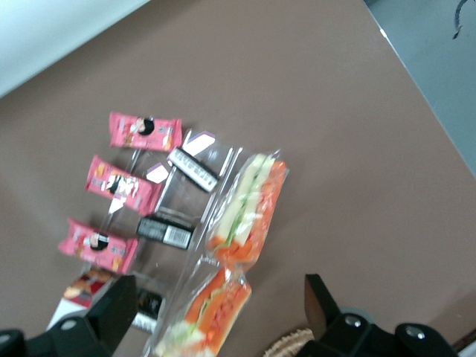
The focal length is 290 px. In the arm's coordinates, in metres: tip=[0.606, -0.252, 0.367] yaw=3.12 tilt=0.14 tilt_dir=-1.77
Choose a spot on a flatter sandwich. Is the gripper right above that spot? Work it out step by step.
Flatter sandwich: pixel (212, 316)
Where the gripper would land: (228, 236)
Gap right in the image: about -0.019 m
Gap up in the image: about -0.085 m
Image right, in the arm's axes = (cos(yaw), sin(yaw)) = (cos(3.12), sin(3.12)) = (-1.000, 0.022)
Image up, in the arm's axes = (-sin(yaw), cos(yaw)) = (-0.022, -1.000)
Move = gap right * image right + gap up * image up = -0.019 * (-1.000, 0.022) + (-0.085) * (-0.022, -1.000) = (0.021, 0.085) m
New position = tip + move = (0.606, -0.252) + (0.021, 0.085) = (0.627, -0.167) m
Length of the move = sqrt(0.021^2 + 0.085^2) = 0.088 m
Lined up (within 0.02 m)? 0.088 >= 0.02, so no
